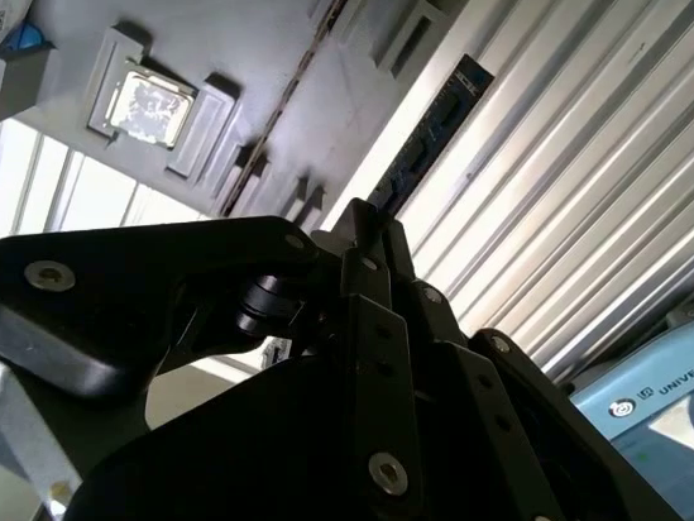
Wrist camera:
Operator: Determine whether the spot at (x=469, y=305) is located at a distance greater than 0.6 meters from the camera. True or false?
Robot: false
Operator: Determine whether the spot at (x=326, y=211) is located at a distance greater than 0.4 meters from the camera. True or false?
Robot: false
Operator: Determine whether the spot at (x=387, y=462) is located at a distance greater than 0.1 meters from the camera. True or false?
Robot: false
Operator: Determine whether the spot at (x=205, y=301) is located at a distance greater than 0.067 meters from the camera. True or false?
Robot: true
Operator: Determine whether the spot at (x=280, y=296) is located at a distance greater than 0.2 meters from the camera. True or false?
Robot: false
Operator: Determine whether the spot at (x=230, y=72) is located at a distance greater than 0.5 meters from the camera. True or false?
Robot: false
